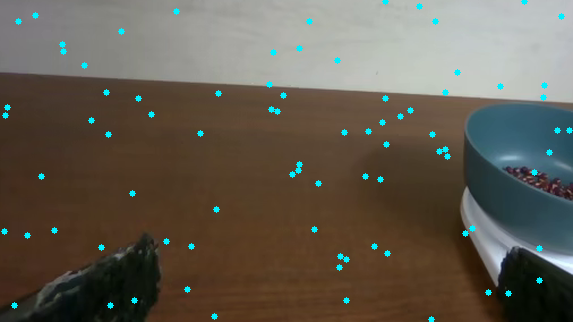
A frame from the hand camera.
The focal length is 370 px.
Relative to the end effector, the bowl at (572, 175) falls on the right.
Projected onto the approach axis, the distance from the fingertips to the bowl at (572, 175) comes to 24.5 cm.
